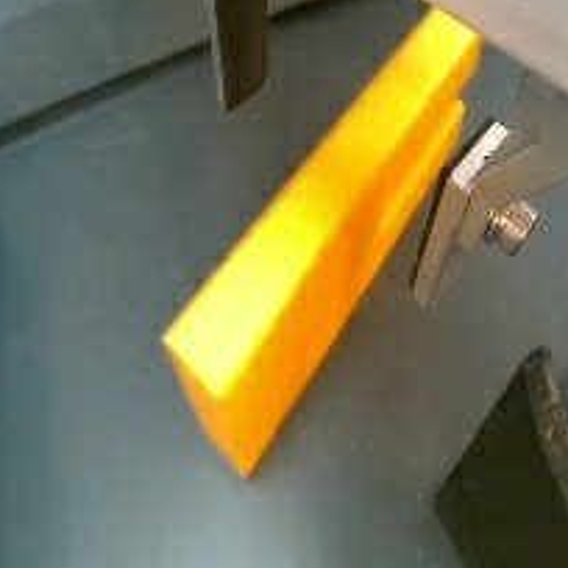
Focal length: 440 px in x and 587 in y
Question: For this image, is pixel x=368, y=174 less than 0.07 m away from the camera? (Y/N)
Answer: N

Question: Tell me how far into the scene pixel x=435, y=90 sits, measured from the camera. (in meters) Number only.
Answer: 0.147

Question: Please report the distance between the lens and pixel x=157, y=140. (in meters) Number only.
Answer: 0.220

Question: Distance of pixel x=382, y=380 relative to pixel x=135, y=185 in meters? Number only.
Answer: 0.132

